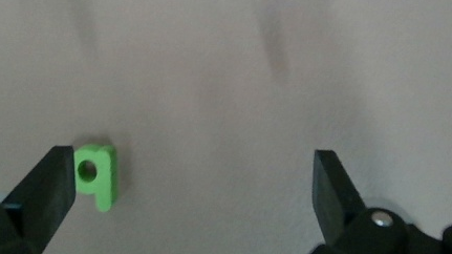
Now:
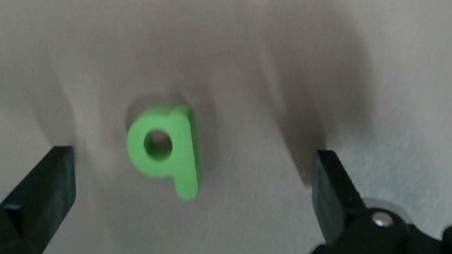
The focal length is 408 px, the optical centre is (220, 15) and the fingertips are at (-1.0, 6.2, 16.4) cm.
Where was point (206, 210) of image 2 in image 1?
[117, 221]
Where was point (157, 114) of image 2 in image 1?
[89, 150]
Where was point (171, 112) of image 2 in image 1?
[99, 149]
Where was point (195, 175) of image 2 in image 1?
[110, 195]
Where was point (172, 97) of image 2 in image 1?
[102, 138]
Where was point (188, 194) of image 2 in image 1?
[104, 208]
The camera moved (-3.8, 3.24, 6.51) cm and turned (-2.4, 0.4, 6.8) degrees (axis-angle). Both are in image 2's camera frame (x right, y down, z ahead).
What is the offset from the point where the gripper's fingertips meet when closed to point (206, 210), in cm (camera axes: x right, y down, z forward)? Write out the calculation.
Match in image 1: (117, 221)
Lens distortion: small
Without the rotation = (117, 221) rotated by (2.4, -0.4, -6.8) degrees = (140, 211)
Disparity in x = 140 − 206 = -66 px
Pixels from centre = 140 − 220 = -80 px
Depth = (focal length × move right − pixels from centre × move ahead) ÷ disparity = (408 × (-3.8) − (-80) × 6.51) ÷ (-66) = (-1550.4 − (-520.8)) ÷ (-66) = -1029.6 ÷ (-66) = 15.6 cm
Right of the camera = (x − centre x) × depth ÷ focal length = (206 − 220) × 15.6 ÷ 408 = -0.5 cm
Down from the camera = (y − centre y) × depth ÷ focal length = (210 − 15) × 15.6 ÷ 408 = 7.5 cm
Offset = (right, down, depth) − fingertips = (-0.5, 7.5, 15.6) − (-1.0, 6.2, 16.4) = (0.5, 1.3, -0.8) cm
Between the fingers? maybe
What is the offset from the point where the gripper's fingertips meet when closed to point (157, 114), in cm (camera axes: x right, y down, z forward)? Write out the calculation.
Match in image 1: (89, 150)
Lens distortion: small
Without the rotation = (89, 150) rotated by (2.4, -0.4, -6.8) degrees = (103, 146)
Disparity in x = 103 − 157 = -54 px
Pixels from centre = 103 − 220 = -117 px
Depth = (focal length × move right − pixels from centre × move ahead) ÷ disparity = (408 × (-3.8) − (-117) × 6.51) ÷ (-54) = (-1550.4 − (-761.67)) ÷ (-54) = -788.73 ÷ (-54) = 14.6 cm
Right of the camera = (x − centre x) × depth ÷ focal length = (157 − 220) × 14.6 ÷ 408 = -2.3 cm
Down from the camera = (y − centre y) × depth ÷ focal length = (114 − 15) × 14.6 ÷ 408 = 3.5 cm
Offset = (right, down, depth) − fingertips = (-2.3, 3.5, 14.6) − (-1.0, 6.2, 16.4) = (-1.3, -2.7, -1.8) cm
Between the fingers? no
